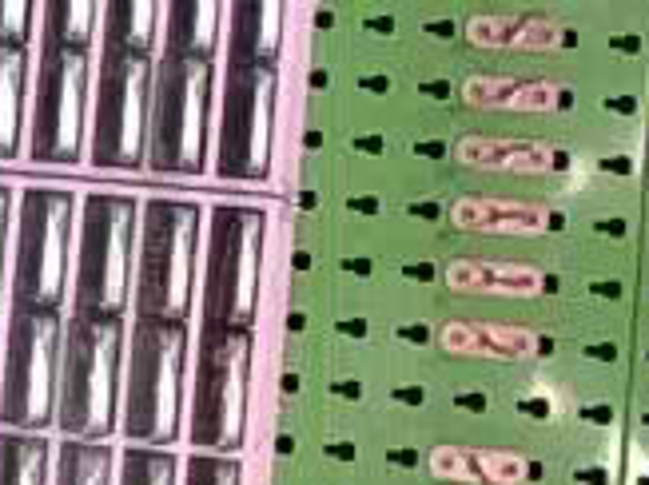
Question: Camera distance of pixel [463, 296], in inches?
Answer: approx. 27 in

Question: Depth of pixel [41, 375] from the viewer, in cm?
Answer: approx. 55 cm

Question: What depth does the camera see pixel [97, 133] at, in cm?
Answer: approx. 56 cm

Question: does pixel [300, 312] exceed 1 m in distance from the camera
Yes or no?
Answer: no

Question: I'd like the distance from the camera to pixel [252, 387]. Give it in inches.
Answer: approx. 22 in

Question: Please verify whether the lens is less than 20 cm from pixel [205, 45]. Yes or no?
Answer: no

